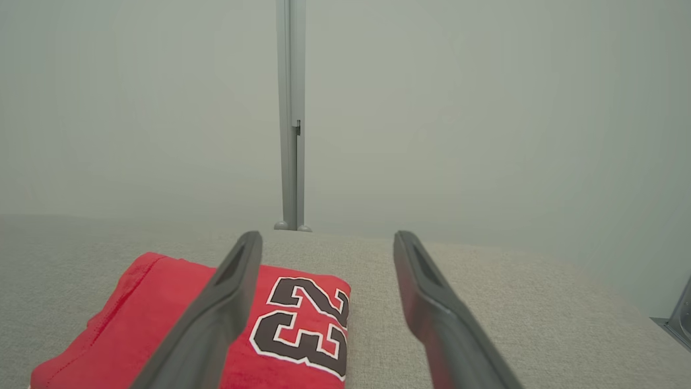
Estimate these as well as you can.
Seen from the camera, the spot at pixel x=351, y=270 lies further off than the jersey located at x=137, y=316 by about 6.0 inches.
Seen from the camera, the spot at pixel x=217, y=112 lies further off than the spot at pixel x=461, y=326 by about 27.6 inches.
Seen from the camera, the spot at pixel x=321, y=12 lies further off than the spot at pixel x=278, y=252 by about 10.3 inches.
In camera coordinates, the spot at pixel x=48, y=4 has a depth of 27.9 inches.
The spot at pixel x=674, y=216 sits 29.9 inches from the camera.
The distance separating the jersey located at x=137, y=316 and the spot at pixel x=217, y=112 is roughly 24.7 inches.
Measured in 3D, the distance from the spot at pixel x=48, y=4 to the spot at pixel x=278, y=252 is 33.7 inches.
